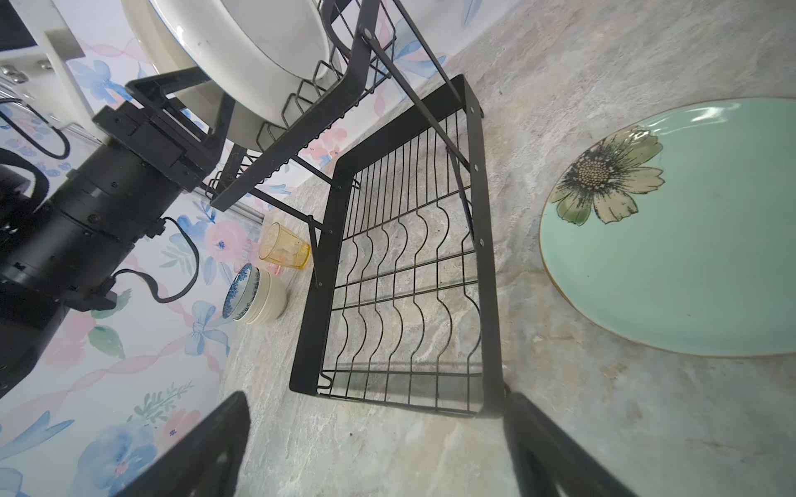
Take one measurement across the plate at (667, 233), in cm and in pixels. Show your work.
True size ≈ 19.5 cm
Opposite edges: (667, 111), (667, 349)
Size in the image = 349 - 111 = 238 px
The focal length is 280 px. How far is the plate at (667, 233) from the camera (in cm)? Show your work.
Depth = focal length * true size / size in the image = 280 * 19.5 / 238 = 22.9 cm
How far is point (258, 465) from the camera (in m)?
0.496
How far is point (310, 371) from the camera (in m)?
0.408
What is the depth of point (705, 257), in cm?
21.6
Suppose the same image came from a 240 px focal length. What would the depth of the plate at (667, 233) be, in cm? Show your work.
Depth = focal length * true size / size in the image = 240 * 19.5 / 238 = 19.7 cm
